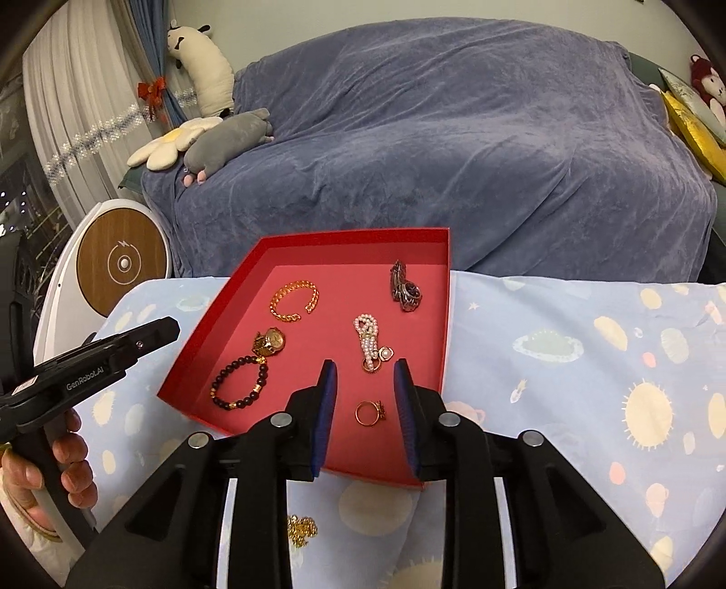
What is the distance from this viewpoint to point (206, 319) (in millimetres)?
267

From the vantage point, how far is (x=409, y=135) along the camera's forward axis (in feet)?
2.284

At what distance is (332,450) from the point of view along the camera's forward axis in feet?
0.628

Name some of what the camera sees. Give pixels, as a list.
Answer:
- shallow red cardboard tray [441,317]

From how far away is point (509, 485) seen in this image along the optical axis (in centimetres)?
6.0

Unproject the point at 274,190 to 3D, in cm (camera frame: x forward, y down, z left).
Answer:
(78.6, -32.0, 27.2)

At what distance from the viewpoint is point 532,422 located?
0.545ft

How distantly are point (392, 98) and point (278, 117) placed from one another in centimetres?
60.4

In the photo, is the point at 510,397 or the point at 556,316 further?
the point at 556,316

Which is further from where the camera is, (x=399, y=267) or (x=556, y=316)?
(x=399, y=267)

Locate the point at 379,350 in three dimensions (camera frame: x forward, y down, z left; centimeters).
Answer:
(24.3, 5.0, -1.4)

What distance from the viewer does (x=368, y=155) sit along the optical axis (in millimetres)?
685

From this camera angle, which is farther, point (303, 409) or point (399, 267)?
point (399, 267)

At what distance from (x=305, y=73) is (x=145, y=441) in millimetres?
1462

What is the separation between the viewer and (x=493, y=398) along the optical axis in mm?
191

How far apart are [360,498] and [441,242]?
256 millimetres

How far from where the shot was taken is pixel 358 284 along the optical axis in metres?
0.320

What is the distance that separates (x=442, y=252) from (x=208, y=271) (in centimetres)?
107.1
